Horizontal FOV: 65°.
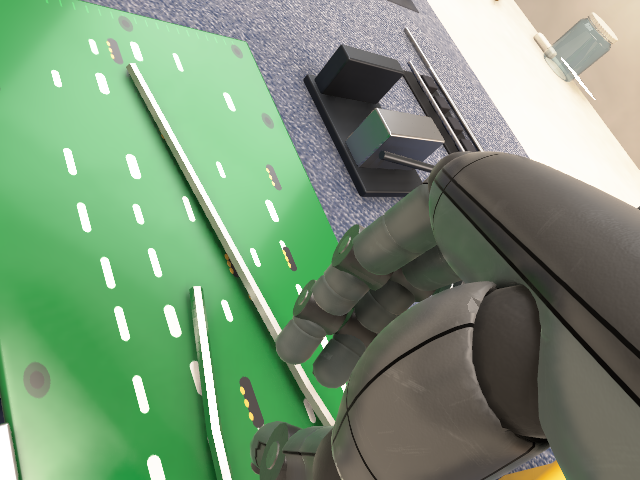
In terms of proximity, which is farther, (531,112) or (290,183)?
(531,112)

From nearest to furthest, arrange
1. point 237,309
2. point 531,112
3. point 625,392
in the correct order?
point 625,392, point 237,309, point 531,112

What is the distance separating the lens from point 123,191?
1.268ft

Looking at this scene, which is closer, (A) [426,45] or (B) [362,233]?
(B) [362,233]

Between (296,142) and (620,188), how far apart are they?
1.011 meters

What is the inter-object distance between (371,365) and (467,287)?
0.080 feet

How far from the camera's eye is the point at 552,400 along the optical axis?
0.238ft

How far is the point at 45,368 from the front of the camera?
0.959 ft

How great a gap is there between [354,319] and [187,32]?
1.459 feet

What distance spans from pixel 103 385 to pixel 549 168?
0.285 m

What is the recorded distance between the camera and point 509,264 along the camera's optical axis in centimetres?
9.2

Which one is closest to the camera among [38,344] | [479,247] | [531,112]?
[479,247]

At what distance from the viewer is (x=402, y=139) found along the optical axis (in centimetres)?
56.1

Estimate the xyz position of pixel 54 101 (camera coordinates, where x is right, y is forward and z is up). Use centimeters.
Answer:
(-20.8, 39.3, 10.8)

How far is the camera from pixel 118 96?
434mm

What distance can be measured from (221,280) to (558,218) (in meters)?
0.330

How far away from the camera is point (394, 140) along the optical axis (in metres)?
0.555

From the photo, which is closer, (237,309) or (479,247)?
(479,247)

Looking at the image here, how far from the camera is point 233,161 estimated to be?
1.555 feet

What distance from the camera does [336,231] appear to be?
0.519 metres

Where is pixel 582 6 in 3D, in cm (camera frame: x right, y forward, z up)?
(97.8, 187.4, 87.0)

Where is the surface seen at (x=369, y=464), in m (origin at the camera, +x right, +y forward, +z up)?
(0.010, 0.102, -0.045)

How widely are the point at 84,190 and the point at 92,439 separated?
0.576 ft
